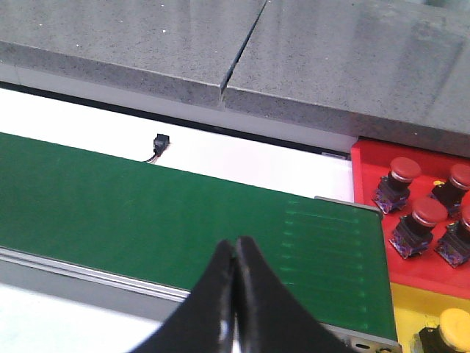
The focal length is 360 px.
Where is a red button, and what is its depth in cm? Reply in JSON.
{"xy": [404, 167], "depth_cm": 45.9}
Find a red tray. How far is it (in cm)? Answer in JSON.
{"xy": [427, 271], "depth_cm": 43.2}
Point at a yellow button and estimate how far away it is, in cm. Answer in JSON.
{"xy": [454, 326], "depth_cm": 31.2}
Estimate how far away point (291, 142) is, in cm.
59.2
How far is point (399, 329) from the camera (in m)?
0.379
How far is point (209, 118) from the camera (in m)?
0.596
